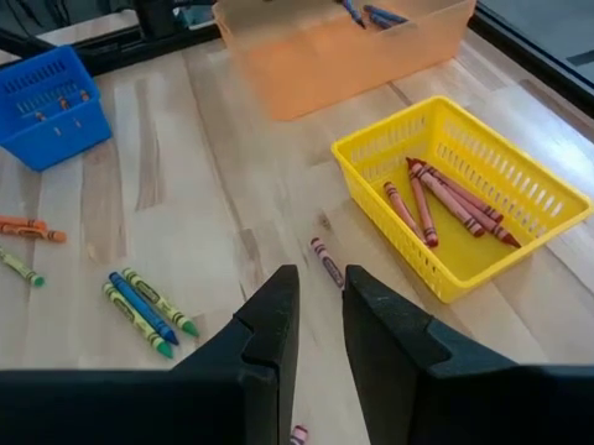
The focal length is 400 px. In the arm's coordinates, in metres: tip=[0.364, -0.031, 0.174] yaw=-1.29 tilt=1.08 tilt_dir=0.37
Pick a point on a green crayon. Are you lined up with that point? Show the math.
Green crayon: pixel (10, 260)
Going straight down, the gripper lands at: (356, 440)
Error right in the picture ≈ -0.294 m
Error up in the picture ≈ 0.150 m
Picture right, in the arm's axes = (cos(yaw), sin(yaw)) = (cos(-1.29), sin(-1.29)) = (0.277, -0.961)
Picture up, in the arm's axes = (-sin(yaw), cos(yaw)) = (0.961, 0.277)
Move = error right · picture right + error up · picture up = -0.294 · (0.277, -0.961) + 0.150 · (0.961, 0.277) = (0.063, 0.324) m
New position = tip + move = (0.364, -0.031) + (0.063, 0.324) = (0.427, 0.293) m
Distance to move = √(0.063² + 0.324²) = 0.330 m
Lined up (within 0.02 m)? 0.330 ≥ 0.02, so no
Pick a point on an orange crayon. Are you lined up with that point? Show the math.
Orange crayon: pixel (53, 235)
Going straight down, the gripper lands at: (356, 440)
Error right in the picture ≈ -0.262 m
Error up in the picture ≈ 0.175 m
Picture right, in the arm's axes = (cos(yaw), sin(yaw)) = (cos(-1.29), sin(-1.29)) = (0.277, -0.961)
Picture up, in the arm's axes = (-sin(yaw), cos(yaw)) = (0.961, 0.277)
Move = error right · picture right + error up · picture up = -0.262 · (0.277, -0.961) + 0.175 · (0.961, 0.277) = (0.096, 0.300) m
New position = tip + move = (0.364, -0.031) + (0.096, 0.300) = (0.460, 0.269) m
Distance to move = √(0.096² + 0.300²) = 0.315 m
Lined up (within 0.02 m)? 0.315 ≥ 0.02, so no
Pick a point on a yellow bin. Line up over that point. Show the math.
Yellow bin: pixel (431, 131)
Going straight down, the gripper lands at: (356, 440)
Error right in the picture ≈ 0.091 m
Error up in the picture ≈ 0.234 m
Picture right, in the arm's axes = (cos(yaw), sin(yaw)) = (cos(-1.29), sin(-1.29)) = (0.277, -0.961)
Picture up, in the arm's axes = (-sin(yaw), cos(yaw)) = (0.961, 0.277)
Move = error right · picture right + error up · picture up = 0.091 · (0.277, -0.961) + 0.234 · (0.961, 0.277) = (0.250, -0.023) m
New position = tip + move = (0.364, -0.031) + (0.250, -0.023) = (0.614, -0.054) m
Distance to move = √(0.250² + (-0.023)²) = 0.251 m
Lined up before moving (within 0.02 m)? 0.251 ≥ 0.02, so no
